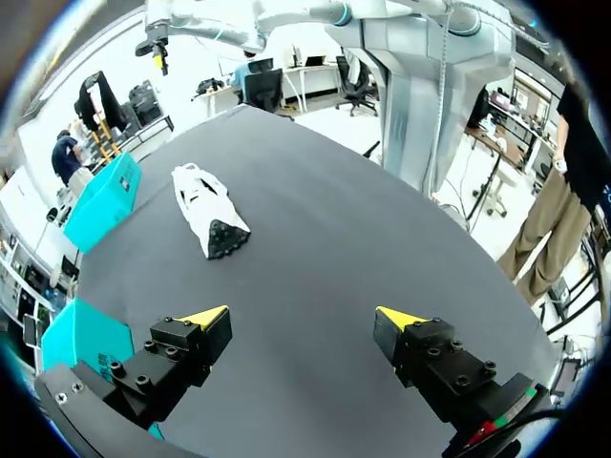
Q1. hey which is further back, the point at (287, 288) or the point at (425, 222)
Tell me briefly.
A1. The point at (425, 222) is farther.

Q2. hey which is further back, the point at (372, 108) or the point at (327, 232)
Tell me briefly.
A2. The point at (372, 108) is farther.

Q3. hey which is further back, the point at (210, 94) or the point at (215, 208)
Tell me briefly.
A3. The point at (210, 94) is farther.

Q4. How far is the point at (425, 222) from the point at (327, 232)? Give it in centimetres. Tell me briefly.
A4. It comes to 18.9 cm.

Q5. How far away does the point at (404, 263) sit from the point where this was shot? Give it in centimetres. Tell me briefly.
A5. Maybe 28.6 cm.

